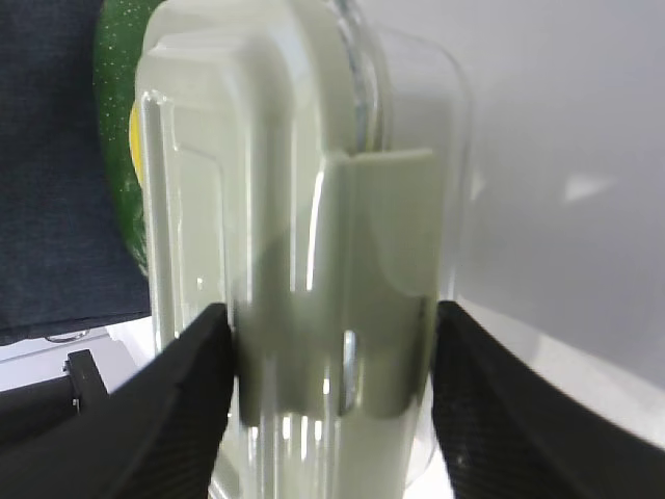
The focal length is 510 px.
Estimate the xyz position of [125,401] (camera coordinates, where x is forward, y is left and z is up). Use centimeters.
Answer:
(7.9, 3.2, -2.6)

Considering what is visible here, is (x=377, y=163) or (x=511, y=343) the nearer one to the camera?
(x=377, y=163)

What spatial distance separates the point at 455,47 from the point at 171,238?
0.323ft

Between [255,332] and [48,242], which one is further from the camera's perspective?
[48,242]

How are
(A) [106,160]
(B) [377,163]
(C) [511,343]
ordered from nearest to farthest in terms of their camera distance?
(B) [377,163] → (C) [511,343] → (A) [106,160]

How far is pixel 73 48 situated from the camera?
29.5 centimetres

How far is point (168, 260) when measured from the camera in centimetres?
16.1

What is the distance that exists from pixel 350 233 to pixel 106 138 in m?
0.244

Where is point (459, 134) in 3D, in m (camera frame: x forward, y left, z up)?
(0.142, -0.035, 0.027)

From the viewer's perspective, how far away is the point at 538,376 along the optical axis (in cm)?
8.7

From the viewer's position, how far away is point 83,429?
72mm

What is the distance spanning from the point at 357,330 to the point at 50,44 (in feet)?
0.923

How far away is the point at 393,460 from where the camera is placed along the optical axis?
0.118 meters

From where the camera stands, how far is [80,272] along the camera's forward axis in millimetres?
322

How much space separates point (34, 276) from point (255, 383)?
0.846ft

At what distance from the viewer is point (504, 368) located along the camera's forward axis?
8.9 centimetres

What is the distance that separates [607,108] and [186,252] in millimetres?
113

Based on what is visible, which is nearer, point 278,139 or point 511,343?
point 278,139

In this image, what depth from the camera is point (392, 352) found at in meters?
0.107

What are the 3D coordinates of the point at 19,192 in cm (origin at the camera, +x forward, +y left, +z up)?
(29.7, 18.2, 2.2)

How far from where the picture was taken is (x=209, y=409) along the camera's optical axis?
0.316 ft

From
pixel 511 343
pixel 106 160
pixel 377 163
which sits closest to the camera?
pixel 377 163

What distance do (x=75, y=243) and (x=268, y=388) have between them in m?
0.253
